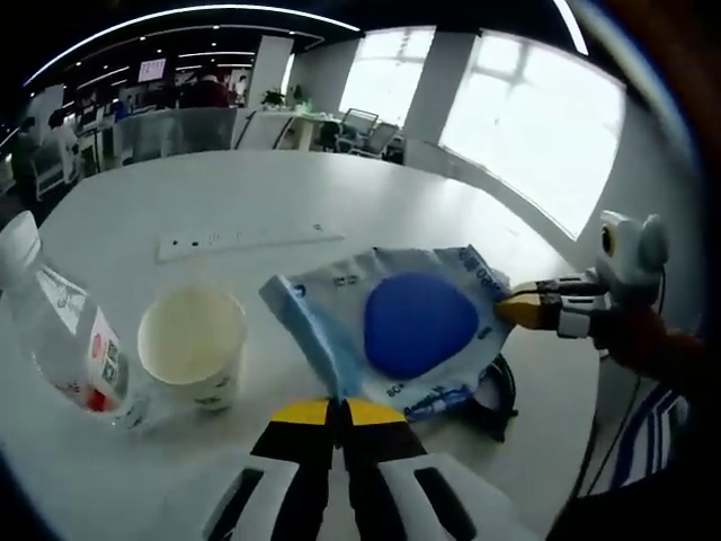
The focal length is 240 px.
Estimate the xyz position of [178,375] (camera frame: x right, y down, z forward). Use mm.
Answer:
(-98, 52, 104)

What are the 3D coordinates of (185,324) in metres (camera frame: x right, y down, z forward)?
(-0.109, 0.026, 0.131)

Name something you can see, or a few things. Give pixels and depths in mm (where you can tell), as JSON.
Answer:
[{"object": "bottle", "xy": [61, 349]}, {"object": "white table", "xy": [372, 192], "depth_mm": 604}, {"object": "paper cup", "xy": [194, 358], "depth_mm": 117}, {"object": "blue-and-silver bag", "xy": [394, 328], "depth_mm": 159}]

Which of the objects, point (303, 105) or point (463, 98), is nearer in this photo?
point (463, 98)

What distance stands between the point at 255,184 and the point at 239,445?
507 mm

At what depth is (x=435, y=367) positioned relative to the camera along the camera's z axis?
157 mm

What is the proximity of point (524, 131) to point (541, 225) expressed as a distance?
94.3 cm

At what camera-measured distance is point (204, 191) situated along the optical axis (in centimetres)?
41.6

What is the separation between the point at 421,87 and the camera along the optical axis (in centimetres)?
215.9

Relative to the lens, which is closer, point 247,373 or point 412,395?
point 412,395

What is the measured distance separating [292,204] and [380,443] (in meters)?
0.445

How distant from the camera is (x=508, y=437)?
7.43 inches

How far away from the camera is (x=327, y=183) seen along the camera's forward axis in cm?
57.1

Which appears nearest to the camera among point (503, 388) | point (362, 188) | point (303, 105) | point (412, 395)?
point (412, 395)

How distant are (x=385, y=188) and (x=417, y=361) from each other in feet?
1.990

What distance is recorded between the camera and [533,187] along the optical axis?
5.133 ft

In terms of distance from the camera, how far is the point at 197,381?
0.354ft

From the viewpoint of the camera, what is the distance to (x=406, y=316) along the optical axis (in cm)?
16.7
